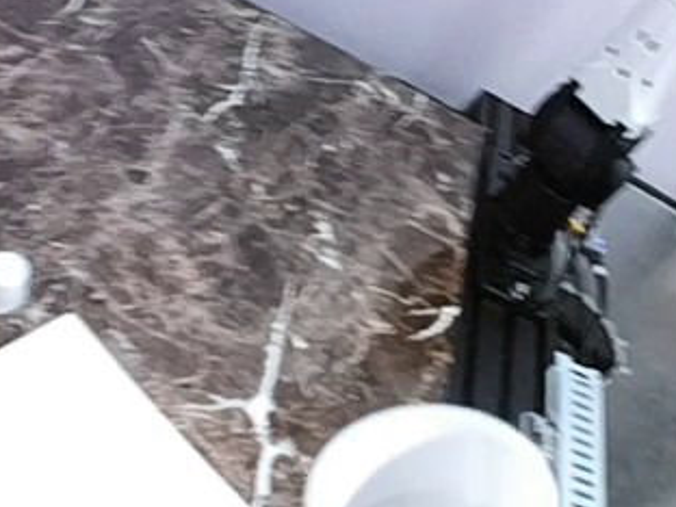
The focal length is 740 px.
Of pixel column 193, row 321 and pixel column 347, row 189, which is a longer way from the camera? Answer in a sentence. Of pixel column 193, row 321 and pixel column 347, row 189, the one sitting further away is pixel column 347, row 189.
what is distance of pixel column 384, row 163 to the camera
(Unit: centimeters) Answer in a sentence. The picture puts pixel column 384, row 163 at a depth of 61.1 centimeters.
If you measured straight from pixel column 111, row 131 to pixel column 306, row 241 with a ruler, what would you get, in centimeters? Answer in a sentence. The actual distance between pixel column 111, row 131 and pixel column 306, row 241 is close to 15.6 centimeters.
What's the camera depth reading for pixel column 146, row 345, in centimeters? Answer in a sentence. The z-distance from the camera to pixel column 146, row 345 is 40.0 centimeters.
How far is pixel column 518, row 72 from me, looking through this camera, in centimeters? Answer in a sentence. Seen from the camera, pixel column 518, row 72 lies at a depth of 76.6 centimeters.
